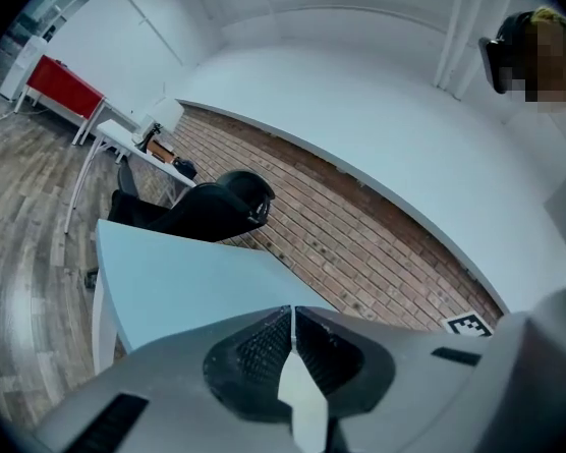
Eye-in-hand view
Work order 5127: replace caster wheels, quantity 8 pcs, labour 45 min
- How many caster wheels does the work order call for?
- 8 pcs
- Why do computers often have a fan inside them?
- A fan moves hot air away from the parts so they don't overheat.
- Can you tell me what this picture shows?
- A tilted wide-angle view from a gripper shows a room with a brick and white wall, pale tables, a black chair and a wood-look floor.
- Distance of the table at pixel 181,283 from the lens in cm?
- Roughly 23cm.
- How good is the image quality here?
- The room is brightly lit but the picture looks a bit soft, with wide-angle distortion and dark corners.
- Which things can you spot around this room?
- Tables, a black chair, a brick wall, a black-and-white marker
